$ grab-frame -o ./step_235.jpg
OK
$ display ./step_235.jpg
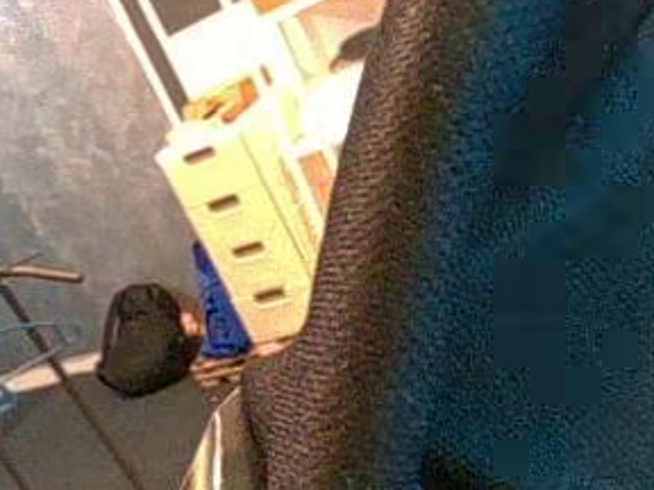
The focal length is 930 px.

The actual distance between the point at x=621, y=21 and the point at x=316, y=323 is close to 52 millimetres.
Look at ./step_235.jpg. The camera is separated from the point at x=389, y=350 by 66 millimetres.
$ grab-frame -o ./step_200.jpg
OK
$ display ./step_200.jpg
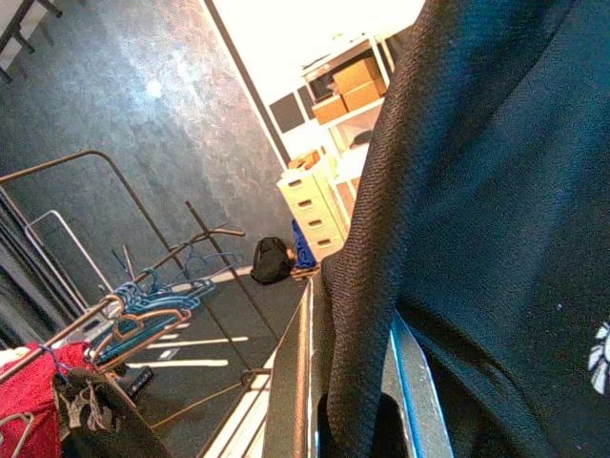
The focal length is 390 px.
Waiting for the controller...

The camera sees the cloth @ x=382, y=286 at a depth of 63 millimetres.
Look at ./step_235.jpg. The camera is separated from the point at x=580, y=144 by 102 millimetres.
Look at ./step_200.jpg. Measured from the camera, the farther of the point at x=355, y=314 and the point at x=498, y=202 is the point at x=498, y=202.
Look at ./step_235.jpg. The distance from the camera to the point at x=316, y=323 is 70 millimetres.
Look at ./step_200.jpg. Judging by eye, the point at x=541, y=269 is 105 millimetres from the camera.
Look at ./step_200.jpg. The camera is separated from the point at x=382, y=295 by 63 millimetres.
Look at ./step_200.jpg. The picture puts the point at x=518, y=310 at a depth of 102 millimetres.
